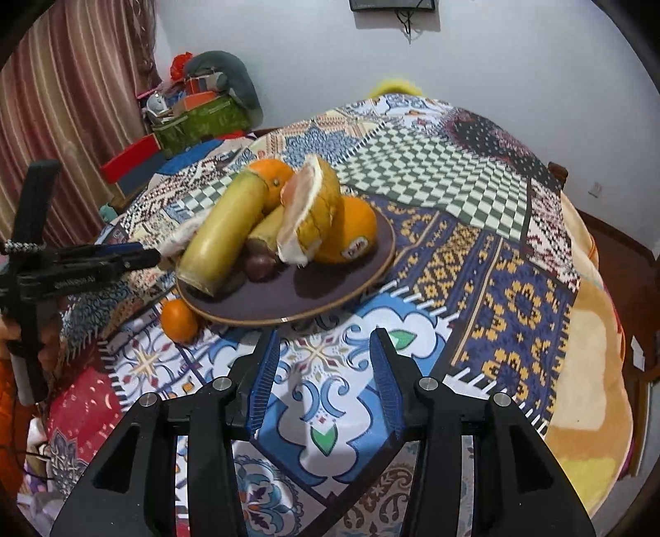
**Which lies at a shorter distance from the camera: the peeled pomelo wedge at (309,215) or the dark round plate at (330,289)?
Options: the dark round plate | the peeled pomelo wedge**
the peeled pomelo wedge

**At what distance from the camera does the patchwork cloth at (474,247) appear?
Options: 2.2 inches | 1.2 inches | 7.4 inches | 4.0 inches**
7.4 inches

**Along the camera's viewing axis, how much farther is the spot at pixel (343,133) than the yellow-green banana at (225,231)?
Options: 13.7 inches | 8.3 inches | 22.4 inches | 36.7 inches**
8.3 inches

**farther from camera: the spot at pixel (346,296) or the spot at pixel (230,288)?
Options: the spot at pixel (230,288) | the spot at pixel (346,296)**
the spot at pixel (230,288)

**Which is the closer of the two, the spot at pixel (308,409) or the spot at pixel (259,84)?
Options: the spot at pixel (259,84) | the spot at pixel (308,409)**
the spot at pixel (308,409)

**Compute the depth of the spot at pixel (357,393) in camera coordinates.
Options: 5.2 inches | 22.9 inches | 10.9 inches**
5.2 inches

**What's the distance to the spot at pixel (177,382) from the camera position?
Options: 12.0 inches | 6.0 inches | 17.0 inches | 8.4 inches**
6.0 inches

